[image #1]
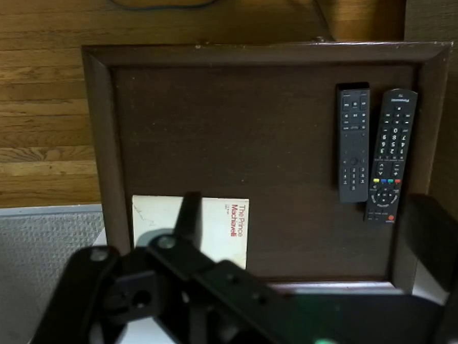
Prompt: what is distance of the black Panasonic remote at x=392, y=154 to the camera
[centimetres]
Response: 55.6 centimetres

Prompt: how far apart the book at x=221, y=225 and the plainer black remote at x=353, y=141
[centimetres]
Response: 24.9 centimetres

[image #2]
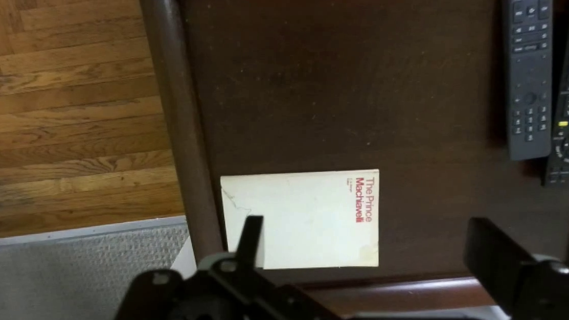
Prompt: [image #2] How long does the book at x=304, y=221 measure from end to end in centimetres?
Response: 19.0 centimetres

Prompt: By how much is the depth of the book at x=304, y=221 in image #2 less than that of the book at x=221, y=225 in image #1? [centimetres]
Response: 15.5 centimetres

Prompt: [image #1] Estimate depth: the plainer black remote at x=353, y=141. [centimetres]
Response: 55.5 centimetres

